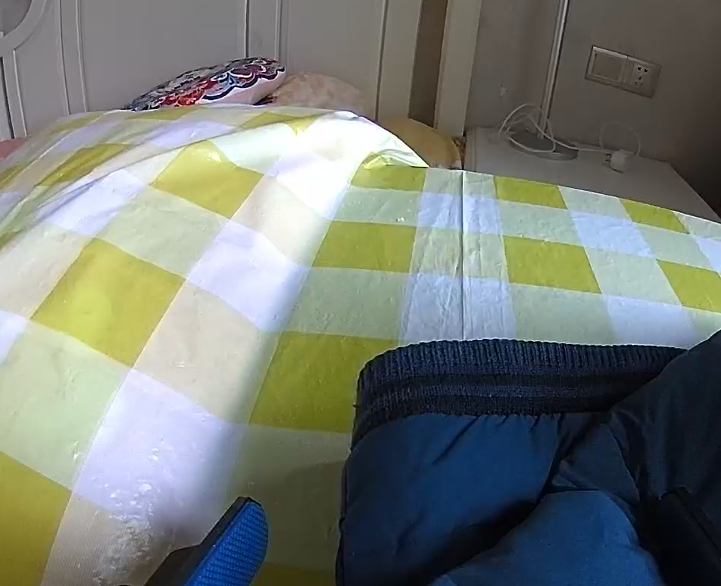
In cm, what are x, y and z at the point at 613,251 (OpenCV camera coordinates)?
(16.8, -3.3, 28.5)

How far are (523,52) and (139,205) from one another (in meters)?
0.943

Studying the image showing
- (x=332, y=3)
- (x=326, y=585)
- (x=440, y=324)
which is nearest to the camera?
(x=326, y=585)

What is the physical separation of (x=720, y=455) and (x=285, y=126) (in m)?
0.333

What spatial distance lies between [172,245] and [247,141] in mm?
115

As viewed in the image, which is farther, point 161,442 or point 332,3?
point 332,3

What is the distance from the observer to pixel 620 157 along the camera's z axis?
837 millimetres

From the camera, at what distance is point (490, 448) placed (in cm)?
10.5

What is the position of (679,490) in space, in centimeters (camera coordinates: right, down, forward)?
(7.2, 4.3, 8.1)

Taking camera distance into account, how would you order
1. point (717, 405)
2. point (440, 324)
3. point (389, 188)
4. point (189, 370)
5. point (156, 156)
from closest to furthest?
1. point (717, 405)
2. point (189, 370)
3. point (440, 324)
4. point (156, 156)
5. point (389, 188)

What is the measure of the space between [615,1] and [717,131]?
416mm

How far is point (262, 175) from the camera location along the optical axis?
297 mm

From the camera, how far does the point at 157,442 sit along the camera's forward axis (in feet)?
0.519

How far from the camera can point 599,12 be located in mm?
809

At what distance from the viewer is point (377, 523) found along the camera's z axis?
93mm

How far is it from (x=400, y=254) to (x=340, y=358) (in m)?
0.092

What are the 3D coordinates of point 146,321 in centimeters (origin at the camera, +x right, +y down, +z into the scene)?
(-9.5, 0.9, 19.2)

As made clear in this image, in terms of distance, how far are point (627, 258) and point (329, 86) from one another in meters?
0.799

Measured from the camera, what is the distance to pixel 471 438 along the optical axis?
4.22 inches

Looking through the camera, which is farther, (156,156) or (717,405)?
(156,156)

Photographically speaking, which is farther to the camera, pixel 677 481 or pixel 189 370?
pixel 189 370

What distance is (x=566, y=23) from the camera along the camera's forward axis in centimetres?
84.4

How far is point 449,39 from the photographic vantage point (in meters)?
0.889
